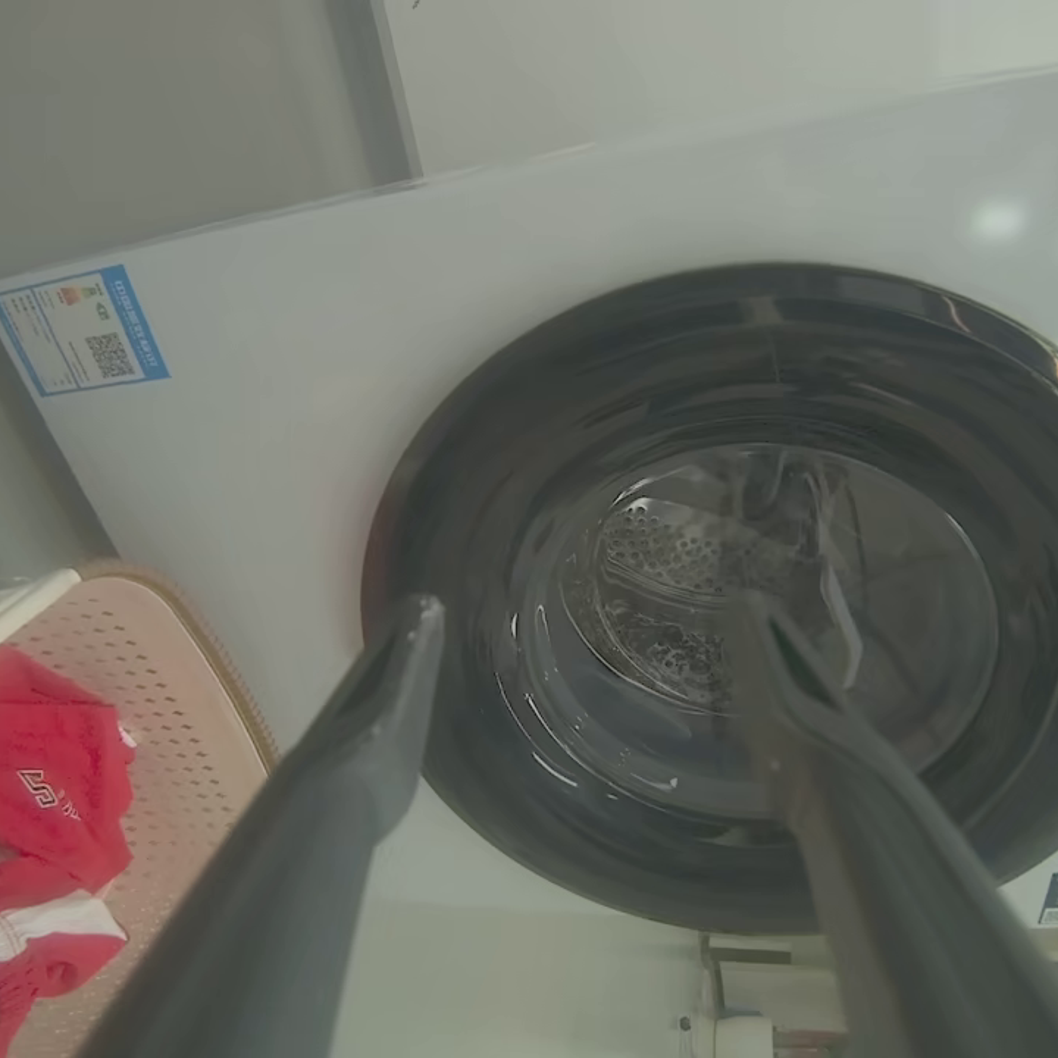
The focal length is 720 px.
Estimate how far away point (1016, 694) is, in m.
0.434
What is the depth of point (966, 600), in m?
0.432
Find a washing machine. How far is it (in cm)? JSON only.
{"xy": [970, 365], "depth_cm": 34.6}
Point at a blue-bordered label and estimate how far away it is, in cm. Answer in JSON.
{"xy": [75, 325], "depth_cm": 43.6}
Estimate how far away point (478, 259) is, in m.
0.375
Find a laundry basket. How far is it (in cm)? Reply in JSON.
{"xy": [102, 622], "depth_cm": 42.9}
